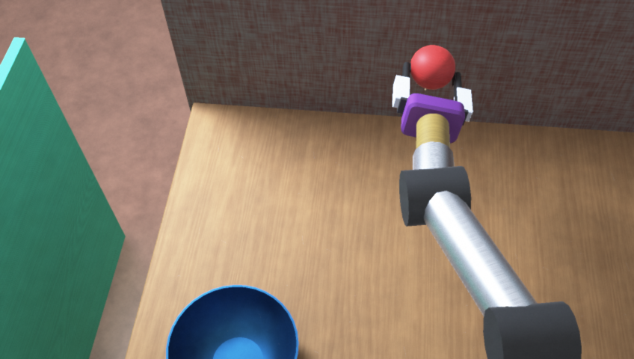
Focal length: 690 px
> distance from camera to the spot at (121, 331), in inches? Roughly is fine.
About 67 inches
> Say which is more distant from the camera: the spot at (22, 320) or the spot at (272, 331).
The spot at (22, 320)
> Which would the camera see as farther away: the spot at (202, 324) or the spot at (460, 276)?
The spot at (202, 324)
> What is the Euclidean distance between the spot at (422, 226) and the spot at (202, 324), in inches? Roughly is fine.
About 16 inches
> Camera distance of the spot at (428, 62), in inches? Roughly is fine.
About 38 inches
> Say the depth of the spot at (422, 226). I need it in inches. Roughly is fine.
About 46 inches
